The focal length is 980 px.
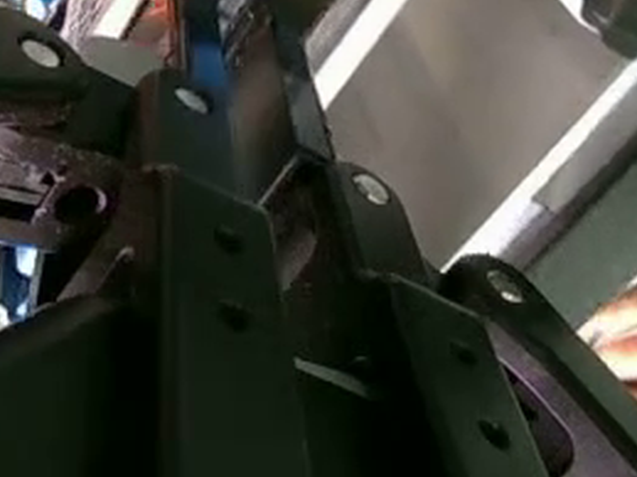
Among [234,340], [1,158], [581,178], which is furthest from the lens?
[581,178]

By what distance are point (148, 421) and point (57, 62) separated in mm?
52

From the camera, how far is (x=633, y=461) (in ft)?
0.36

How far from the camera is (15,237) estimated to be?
108 mm

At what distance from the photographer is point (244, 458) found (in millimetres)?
73

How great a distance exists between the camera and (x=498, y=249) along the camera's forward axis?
191mm

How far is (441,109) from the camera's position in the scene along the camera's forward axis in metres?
0.26

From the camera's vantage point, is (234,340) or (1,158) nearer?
(234,340)

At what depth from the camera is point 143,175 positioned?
102 millimetres

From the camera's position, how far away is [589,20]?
171mm

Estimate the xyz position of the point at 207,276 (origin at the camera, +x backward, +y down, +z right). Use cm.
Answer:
(-8.8, 0.3, -1.0)

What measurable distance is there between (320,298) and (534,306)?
0.03m

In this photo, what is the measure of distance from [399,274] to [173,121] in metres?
0.03

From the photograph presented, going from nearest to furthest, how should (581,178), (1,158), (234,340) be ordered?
1. (234,340)
2. (1,158)
3. (581,178)

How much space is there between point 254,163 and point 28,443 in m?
0.07

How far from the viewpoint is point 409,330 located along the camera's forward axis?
0.324ft

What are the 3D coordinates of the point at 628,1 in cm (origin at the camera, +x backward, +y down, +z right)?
(-16.2, -3.8, 4.9)

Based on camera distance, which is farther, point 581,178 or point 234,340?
point 581,178

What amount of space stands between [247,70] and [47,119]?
0.167ft

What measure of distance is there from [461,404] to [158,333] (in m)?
0.03

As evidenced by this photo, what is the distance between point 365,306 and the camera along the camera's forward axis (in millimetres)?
106

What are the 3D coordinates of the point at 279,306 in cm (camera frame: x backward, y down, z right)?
(-9.0, 0.6, -0.4)
